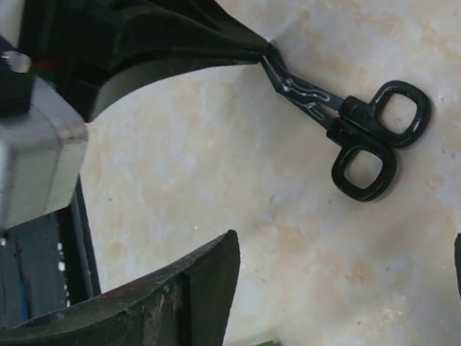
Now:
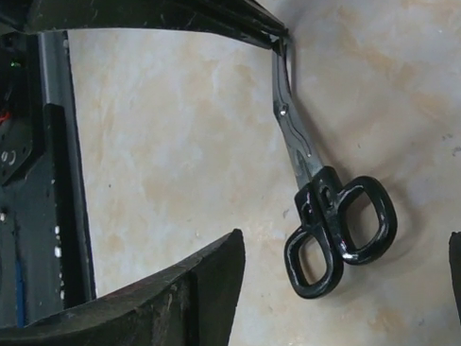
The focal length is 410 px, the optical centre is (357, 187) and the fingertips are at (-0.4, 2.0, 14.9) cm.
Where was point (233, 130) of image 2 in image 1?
[222, 136]
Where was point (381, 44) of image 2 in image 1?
[341, 55]
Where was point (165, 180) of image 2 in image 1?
[163, 187]
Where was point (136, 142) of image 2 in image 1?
[133, 158]
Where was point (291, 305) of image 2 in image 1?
[281, 274]
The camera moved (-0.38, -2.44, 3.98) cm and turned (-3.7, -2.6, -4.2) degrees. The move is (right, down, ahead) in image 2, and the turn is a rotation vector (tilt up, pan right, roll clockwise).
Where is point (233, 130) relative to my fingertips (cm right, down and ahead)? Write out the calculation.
Same point in image 1: (222, 136)
Lens distortion: small
With the camera's turn undone = (222, 136) rotated by (3.7, 2.6, 4.2) degrees = (246, 101)
Disparity in y = 101 - 130 = -29 px
Pixels from centre = 101 - 187 = -86 px
Depth = (focal length * move down - pixels from centre * move ahead) / disparity = (410 * (-2.44) - (-86) * 3.98) / (-29) = (-1000.4 - (-342.28)) / (-29) = -658.12 / (-29) = 22.7 cm
Right of the camera = (x - centre x) * depth / focal length = (233 - 357) * 22.7 / 410 = -6.9 cm
Down from the camera = (y - centre y) * depth / focal length = (130 - 187) * 22.7 / 410 = -3.2 cm
From the fingertips = (right, down, depth) - fingertips = (-6.9, -3.2, 22.7) - (-0.4, 2.0, 14.9) = (-6.5, -5.2, 7.8) cm
Is that point where the fingertips would close? no
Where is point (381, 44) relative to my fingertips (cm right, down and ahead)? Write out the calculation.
Same point in image 1: (341, 55)
Lens distortion: small
With the camera's turn undone = (341, 55) rotated by (3.7, 2.6, 4.2) degrees = (370, 25)
Disparity in y = 25 - 44 = -19 px
Pixels from centre = 25 - 187 = -162 px
Depth = (focal length * move down - pixels from centre * move ahead) / disparity = (410 * (-2.44) - (-162) * 3.98) / (-19) = (-1000.4 - (-644.76)) / (-19) = -355.64 / (-19) = 18.7 cm
Right of the camera = (x - centre x) * depth / focal length = (381 - 357) * 18.7 / 410 = 1.1 cm
Down from the camera = (y - centre y) * depth / focal length = (44 - 187) * 18.7 / 410 = -6.5 cm
From the fingertips = (right, down, depth) - fingertips = (1.1, -6.5, 18.7) - (-0.4, 2.0, 14.9) = (1.5, -8.5, 3.8) cm
Is that point where the fingertips would close? no
